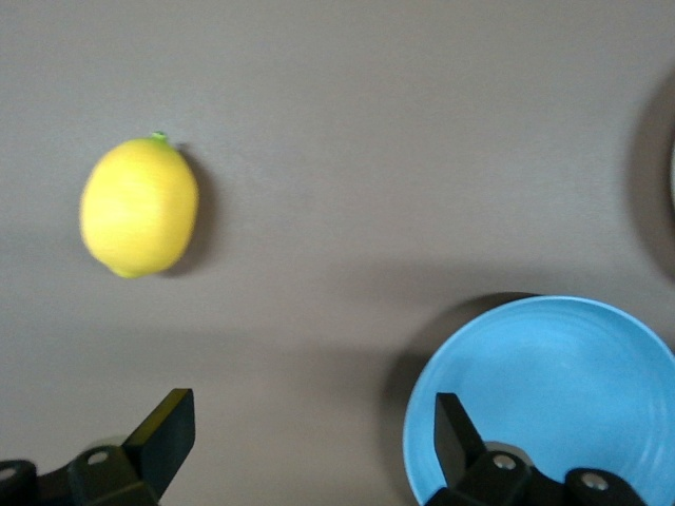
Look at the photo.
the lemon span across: 67 mm.
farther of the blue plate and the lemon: The blue plate.
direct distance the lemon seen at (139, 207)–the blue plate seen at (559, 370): 298 mm.
